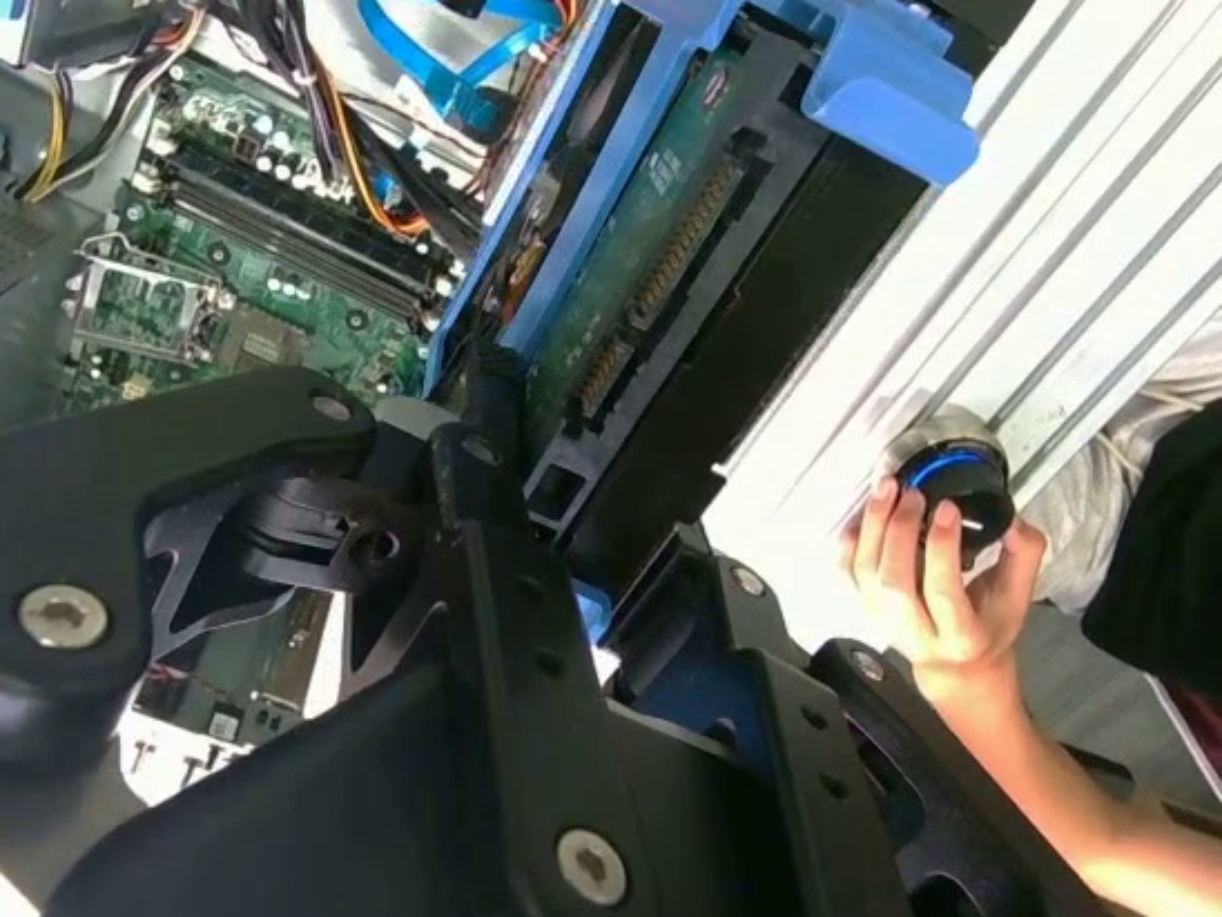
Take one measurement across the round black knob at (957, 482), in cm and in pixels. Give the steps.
Physical span ≈ 7.9 cm
Edges: (926, 419), (990, 547)
Apparent span = √((990 - 926)² + (547 - 419)²) = 143 px
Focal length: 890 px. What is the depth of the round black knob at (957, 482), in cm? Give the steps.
Distance from the camera = focal length × physical span / apparent span = 890 × 7.9 / 143 = 49.2 cm
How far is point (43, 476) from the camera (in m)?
0.08
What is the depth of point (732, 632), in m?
0.11
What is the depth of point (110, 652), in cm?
6.6
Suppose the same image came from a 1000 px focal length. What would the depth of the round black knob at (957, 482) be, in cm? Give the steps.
Distance from the camera = focal length × physical span / apparent span = 1000 × 7.9 / 143 = 55.2 cm
